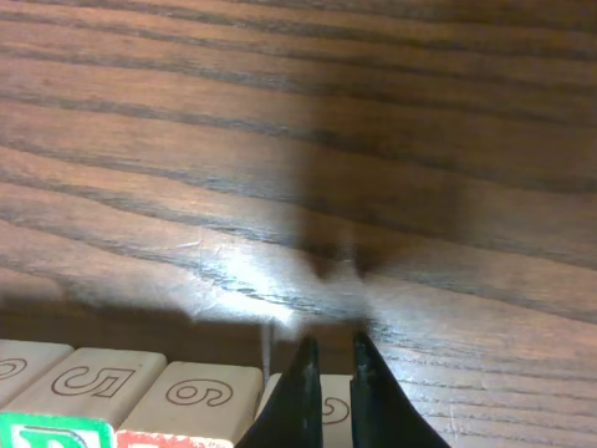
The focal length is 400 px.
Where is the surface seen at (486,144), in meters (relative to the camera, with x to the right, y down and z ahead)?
(0.049, -0.020, 0.101)

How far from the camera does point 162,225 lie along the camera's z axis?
0.12 metres

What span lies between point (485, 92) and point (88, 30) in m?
0.10

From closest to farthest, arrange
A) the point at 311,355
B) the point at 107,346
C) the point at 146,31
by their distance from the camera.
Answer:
the point at 311,355, the point at 146,31, the point at 107,346

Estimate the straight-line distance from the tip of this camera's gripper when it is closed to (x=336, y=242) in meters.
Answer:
0.03

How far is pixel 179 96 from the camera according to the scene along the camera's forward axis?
0.11 meters

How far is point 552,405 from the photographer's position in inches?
4.46

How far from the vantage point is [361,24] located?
9.9 cm

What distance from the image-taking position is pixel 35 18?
11.0 centimetres

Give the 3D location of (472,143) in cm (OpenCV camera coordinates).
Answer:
(4.5, -2.1, 10.1)

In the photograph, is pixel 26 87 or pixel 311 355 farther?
pixel 26 87

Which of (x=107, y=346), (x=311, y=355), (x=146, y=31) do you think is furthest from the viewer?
(x=107, y=346)

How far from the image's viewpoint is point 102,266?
0.12 m

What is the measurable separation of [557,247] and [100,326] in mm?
135

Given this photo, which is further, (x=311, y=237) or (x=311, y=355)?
(x=311, y=237)

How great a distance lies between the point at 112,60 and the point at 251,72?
3.8 cm

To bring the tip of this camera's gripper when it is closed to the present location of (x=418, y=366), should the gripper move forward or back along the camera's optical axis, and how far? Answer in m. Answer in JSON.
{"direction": "forward", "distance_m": 0.022}

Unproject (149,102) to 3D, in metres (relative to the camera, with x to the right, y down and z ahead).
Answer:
(-0.040, -0.033, 0.111)

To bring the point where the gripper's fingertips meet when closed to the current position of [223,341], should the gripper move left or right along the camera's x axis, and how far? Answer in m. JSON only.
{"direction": "left", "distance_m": 0.028}

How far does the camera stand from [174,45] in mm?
106

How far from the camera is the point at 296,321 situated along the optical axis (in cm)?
11.9

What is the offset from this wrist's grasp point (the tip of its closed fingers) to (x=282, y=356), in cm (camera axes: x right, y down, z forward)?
(-1.0, 0.5, 2.7)

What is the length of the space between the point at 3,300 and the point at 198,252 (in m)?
0.07

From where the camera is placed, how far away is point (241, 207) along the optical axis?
0.11 metres

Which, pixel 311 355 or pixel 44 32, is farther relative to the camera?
pixel 44 32

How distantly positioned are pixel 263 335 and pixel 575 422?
9.6cm

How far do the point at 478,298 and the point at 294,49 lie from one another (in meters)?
0.08
